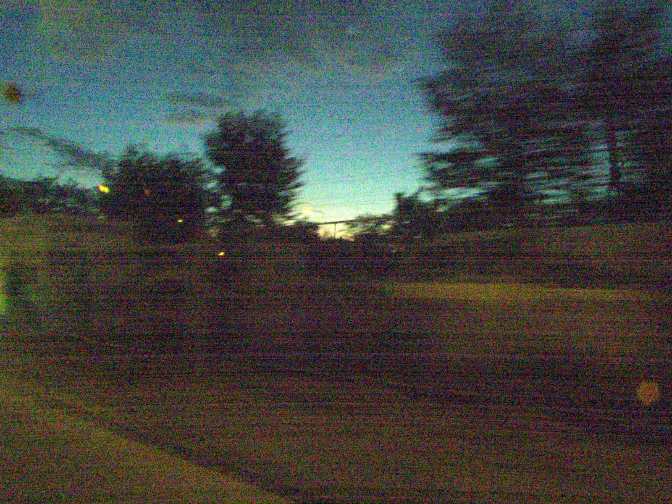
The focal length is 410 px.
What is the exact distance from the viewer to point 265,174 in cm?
1982

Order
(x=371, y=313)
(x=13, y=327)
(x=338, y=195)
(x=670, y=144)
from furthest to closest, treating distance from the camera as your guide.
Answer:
1. (x=338, y=195)
2. (x=670, y=144)
3. (x=13, y=327)
4. (x=371, y=313)

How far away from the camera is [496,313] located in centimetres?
446

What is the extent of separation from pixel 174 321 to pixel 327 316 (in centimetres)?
314

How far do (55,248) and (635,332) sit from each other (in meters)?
12.0

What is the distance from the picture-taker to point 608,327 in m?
3.86

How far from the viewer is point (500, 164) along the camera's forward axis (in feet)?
46.4

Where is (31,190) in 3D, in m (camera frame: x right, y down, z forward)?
(-24.54, -4.76, 32.63)

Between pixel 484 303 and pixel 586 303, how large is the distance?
37.5 inches

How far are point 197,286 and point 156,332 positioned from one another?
1716 millimetres

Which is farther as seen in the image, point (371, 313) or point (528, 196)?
point (528, 196)

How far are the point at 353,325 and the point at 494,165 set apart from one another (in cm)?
1161

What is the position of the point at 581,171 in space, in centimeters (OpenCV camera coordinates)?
(812, -257, 1394)

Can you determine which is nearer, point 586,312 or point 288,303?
point 586,312

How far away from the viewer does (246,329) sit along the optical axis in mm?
5669

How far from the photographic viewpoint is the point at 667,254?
478 cm

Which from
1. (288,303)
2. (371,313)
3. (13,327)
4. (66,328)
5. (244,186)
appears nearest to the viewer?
(371,313)

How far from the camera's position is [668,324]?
11.9 feet

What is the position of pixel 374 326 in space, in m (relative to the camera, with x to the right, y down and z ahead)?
(0.45, 0.85, 4.89)

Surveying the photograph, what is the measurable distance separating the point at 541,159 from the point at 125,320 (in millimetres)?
13404

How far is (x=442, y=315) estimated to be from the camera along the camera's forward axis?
487 centimetres

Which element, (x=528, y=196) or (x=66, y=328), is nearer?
(x=66, y=328)

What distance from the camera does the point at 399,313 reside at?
508cm
